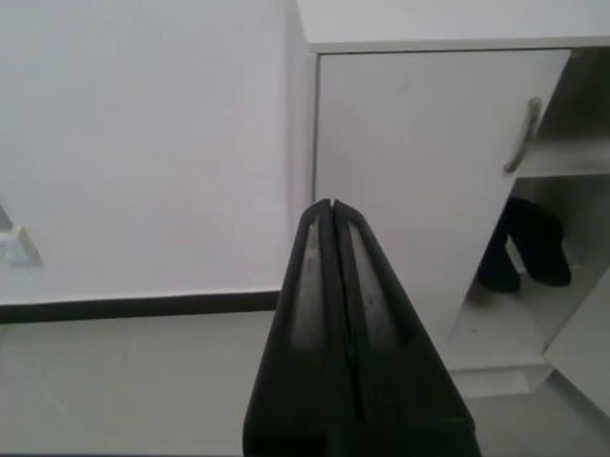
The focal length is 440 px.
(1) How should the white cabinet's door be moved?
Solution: Gently, holding it by its handle.
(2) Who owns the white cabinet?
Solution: Can't tell from the photo.
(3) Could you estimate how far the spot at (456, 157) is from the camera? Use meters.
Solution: 0.419 m.
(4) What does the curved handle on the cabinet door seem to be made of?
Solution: It seems to be made of metal.
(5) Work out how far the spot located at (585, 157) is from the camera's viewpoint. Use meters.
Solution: 0.549 m.
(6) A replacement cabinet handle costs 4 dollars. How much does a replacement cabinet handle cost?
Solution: 4 dollars.
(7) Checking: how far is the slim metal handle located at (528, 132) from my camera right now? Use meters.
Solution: 0.408 m.
